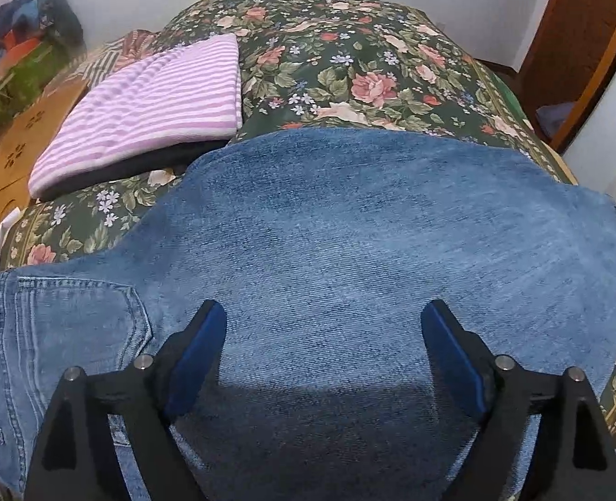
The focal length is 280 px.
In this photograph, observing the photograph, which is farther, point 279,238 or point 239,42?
point 239,42

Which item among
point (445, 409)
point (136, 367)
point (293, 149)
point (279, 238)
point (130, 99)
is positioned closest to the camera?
point (136, 367)

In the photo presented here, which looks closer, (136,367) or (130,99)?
(136,367)

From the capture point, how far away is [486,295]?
11.2cm

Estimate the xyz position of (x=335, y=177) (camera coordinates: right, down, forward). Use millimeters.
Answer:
(15, -40, 149)

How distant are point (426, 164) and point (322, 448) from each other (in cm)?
15.9

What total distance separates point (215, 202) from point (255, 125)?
12.9 cm

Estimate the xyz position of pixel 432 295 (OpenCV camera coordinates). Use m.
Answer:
(0.054, 0.020, 0.113)

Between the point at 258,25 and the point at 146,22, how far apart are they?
116.7cm

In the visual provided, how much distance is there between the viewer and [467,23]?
1.21 m

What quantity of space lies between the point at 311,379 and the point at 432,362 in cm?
4.6

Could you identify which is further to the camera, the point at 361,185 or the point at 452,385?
the point at 361,185

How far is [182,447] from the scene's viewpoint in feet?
0.28

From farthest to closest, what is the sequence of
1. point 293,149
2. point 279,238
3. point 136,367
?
point 293,149
point 279,238
point 136,367

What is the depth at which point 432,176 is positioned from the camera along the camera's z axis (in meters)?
0.15

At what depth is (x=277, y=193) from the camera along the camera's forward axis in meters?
0.14

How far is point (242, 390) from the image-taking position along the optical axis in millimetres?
96

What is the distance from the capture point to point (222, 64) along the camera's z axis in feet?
0.90

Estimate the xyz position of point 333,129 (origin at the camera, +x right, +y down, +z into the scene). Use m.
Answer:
(0.015, -0.073, 0.159)

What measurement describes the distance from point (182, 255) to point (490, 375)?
0.460 feet

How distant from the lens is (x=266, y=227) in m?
0.13

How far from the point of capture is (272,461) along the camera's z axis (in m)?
0.08

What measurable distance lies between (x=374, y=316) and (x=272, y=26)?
1.821 feet
